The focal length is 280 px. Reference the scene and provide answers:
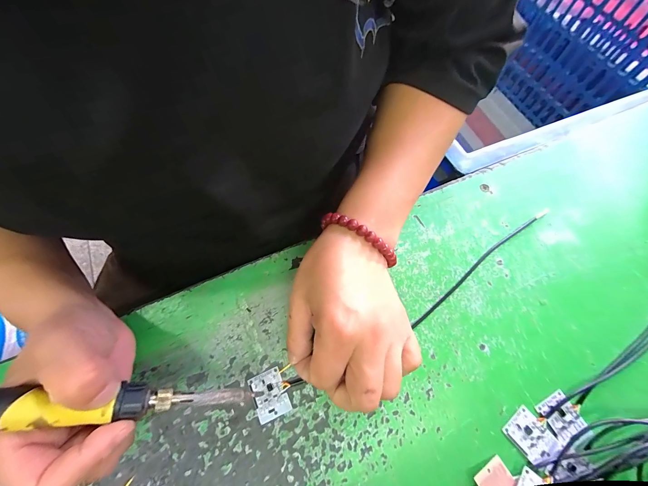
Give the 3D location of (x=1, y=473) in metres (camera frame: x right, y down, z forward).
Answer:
(-0.149, 0.107, 0.131)

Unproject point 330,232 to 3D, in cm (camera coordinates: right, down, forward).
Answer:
(0.5, -0.8, 20.8)

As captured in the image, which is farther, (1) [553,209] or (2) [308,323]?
(1) [553,209]

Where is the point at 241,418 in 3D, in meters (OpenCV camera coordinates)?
(-0.061, 0.129, 0.208)

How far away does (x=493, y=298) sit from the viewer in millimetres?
240

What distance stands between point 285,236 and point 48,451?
0.206m

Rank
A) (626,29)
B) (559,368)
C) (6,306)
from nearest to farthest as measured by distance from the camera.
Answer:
(6,306) → (559,368) → (626,29)

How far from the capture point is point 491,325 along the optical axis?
23.1 centimetres

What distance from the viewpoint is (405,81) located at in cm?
22.8

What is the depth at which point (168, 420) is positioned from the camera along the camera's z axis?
0.207 metres

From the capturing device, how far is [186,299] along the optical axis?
0.239 m

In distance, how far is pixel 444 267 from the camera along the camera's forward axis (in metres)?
0.251

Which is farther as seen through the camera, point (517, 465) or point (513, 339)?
point (513, 339)

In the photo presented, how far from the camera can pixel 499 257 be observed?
252mm

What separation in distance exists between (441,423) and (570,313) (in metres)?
0.142

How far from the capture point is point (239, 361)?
221 millimetres

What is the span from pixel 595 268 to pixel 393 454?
236mm

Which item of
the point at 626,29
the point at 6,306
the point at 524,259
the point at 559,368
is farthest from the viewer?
the point at 626,29

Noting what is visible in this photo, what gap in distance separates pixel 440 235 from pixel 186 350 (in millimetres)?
240

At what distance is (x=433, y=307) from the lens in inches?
9.30

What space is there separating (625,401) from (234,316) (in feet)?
1.015

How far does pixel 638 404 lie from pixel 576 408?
53mm

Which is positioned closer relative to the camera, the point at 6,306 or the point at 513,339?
the point at 6,306
